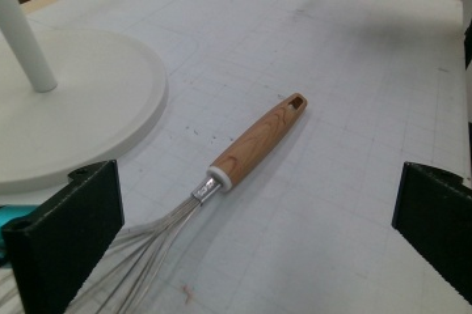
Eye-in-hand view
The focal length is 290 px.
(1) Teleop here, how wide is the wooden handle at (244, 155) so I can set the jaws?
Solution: 25 mm
